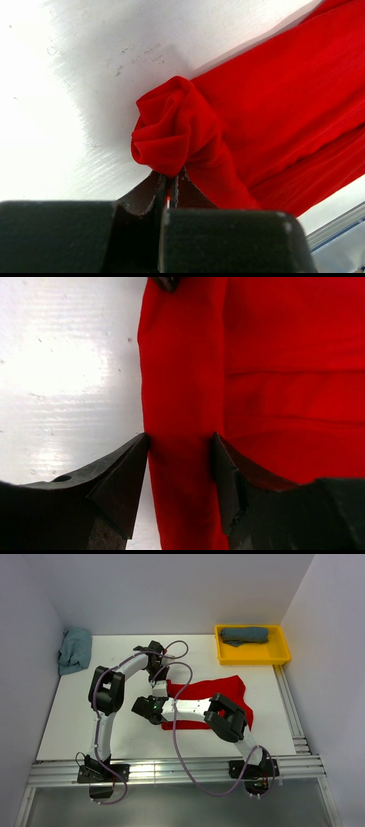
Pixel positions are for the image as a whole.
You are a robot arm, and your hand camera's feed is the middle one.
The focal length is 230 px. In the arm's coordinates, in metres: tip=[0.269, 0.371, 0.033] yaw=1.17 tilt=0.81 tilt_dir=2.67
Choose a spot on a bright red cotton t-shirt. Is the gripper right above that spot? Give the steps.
Bright red cotton t-shirt: at (285, 391)
Going straight down, the gripper lands at: (179, 440)
Offset right in the image ≈ 0.079 m
Offset up in the image ≈ 0.032 m
Image right, in the arm's axes = (cos(yaw), sin(yaw)) = (cos(1.17), sin(1.17)) = (0.390, 0.921)
Image up, in the arm's axes = (-sin(yaw), cos(yaw)) = (-0.921, 0.390)
Move = offset right * image right + offset up * image up = 0.079 * (0.390, 0.921) + 0.032 * (-0.921, 0.390) = (0.001, 0.085) m
Goal = tip + move = (0.269, 0.371) + (0.001, 0.085) = (0.270, 0.456) m
Distance to move = sqrt(0.001^2 + 0.085^2) = 0.085 m
Lined up (within 0.02 m)? 0.085 >= 0.02, so no
